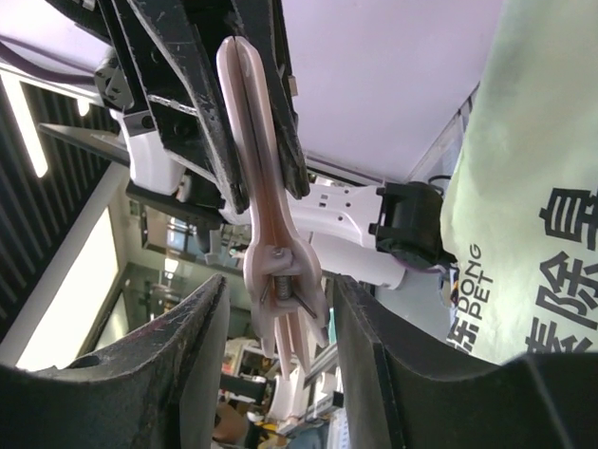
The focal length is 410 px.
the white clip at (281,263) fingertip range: 22 mm
